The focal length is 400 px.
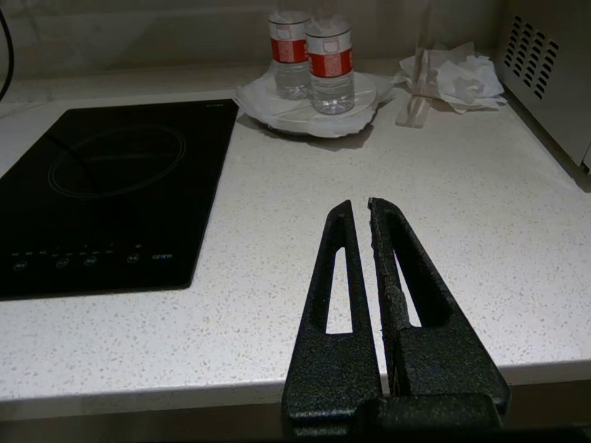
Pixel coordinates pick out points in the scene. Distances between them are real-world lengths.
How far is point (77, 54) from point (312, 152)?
478 mm

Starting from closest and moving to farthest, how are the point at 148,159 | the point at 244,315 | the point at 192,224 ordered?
the point at 244,315 → the point at 192,224 → the point at 148,159

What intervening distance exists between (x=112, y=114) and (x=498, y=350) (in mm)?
672

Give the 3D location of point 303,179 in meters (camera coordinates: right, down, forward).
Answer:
(0.011, -0.054, 0.514)

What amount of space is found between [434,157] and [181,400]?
1.353ft

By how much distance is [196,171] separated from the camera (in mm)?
546

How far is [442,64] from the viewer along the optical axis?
2.077ft

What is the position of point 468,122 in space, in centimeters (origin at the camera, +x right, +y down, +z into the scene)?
(26.5, -15.3, 58.5)

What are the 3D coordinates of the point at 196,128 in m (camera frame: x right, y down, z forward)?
(-0.151, -0.145, 0.636)

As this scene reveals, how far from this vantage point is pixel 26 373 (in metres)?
0.351

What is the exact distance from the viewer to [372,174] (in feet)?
1.669

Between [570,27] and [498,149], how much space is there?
16.4cm

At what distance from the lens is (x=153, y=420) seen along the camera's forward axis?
353 mm

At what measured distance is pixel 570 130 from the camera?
0.458m

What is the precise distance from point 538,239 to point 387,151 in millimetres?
228

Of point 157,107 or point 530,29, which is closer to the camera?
point 530,29

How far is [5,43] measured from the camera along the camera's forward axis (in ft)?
2.383

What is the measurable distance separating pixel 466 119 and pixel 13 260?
61.0cm

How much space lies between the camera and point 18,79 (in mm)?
764

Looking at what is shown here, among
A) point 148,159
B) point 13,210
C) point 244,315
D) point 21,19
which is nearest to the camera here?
point 244,315

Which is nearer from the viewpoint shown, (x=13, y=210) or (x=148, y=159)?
(x=13, y=210)

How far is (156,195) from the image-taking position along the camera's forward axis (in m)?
0.512
